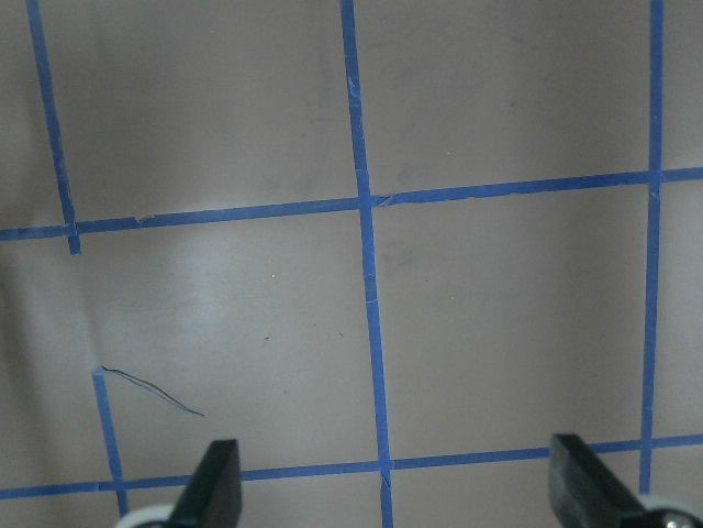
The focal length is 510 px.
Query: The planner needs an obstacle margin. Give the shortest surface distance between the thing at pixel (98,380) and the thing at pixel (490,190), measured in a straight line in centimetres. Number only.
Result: 27.9
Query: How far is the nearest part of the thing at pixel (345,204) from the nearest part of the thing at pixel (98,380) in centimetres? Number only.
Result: 12.0
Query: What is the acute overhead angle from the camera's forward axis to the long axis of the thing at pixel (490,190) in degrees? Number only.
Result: 84
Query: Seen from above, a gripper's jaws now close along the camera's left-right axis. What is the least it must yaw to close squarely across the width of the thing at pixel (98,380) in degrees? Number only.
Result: 6
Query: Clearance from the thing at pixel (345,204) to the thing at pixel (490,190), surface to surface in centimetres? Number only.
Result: 1.5
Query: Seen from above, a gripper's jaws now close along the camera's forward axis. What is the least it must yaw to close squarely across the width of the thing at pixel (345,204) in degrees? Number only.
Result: 5
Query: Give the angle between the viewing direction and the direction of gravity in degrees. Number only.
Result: 11
